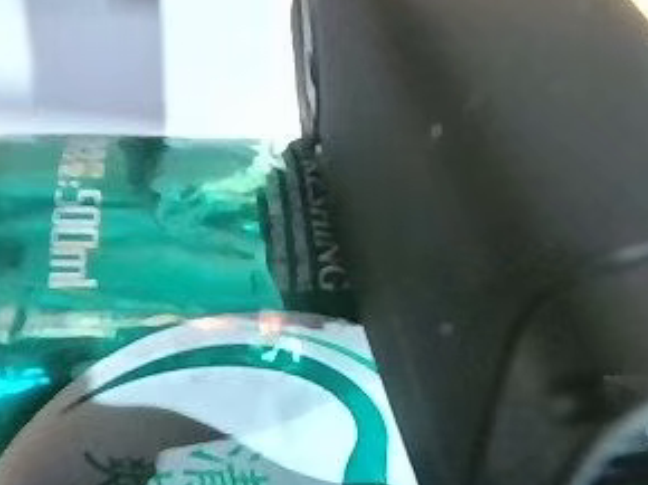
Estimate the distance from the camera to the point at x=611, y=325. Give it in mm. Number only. 50
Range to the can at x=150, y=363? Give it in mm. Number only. 76
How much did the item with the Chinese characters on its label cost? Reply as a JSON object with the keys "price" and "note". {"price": null, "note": "The photo doesn't show what it cost, so I can't tell."}
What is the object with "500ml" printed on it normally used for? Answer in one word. Storage
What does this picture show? It is a close-up of a see-through green bottle with a white and green label, with a large dark object covering the right side of the view.
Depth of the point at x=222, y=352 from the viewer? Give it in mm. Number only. 76
